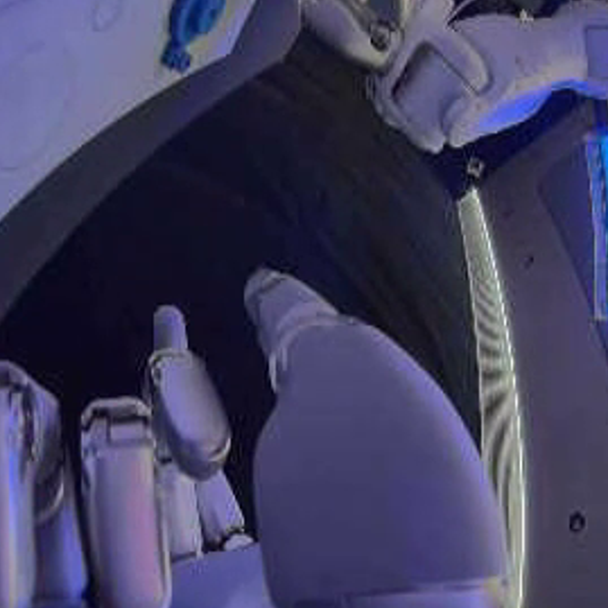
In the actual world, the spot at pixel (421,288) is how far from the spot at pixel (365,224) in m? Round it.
0.5
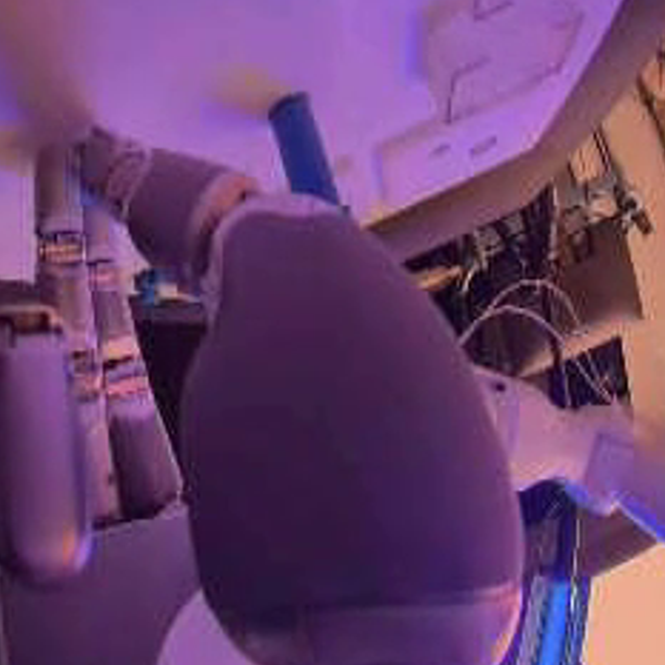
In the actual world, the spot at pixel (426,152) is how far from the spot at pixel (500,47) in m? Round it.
0.1
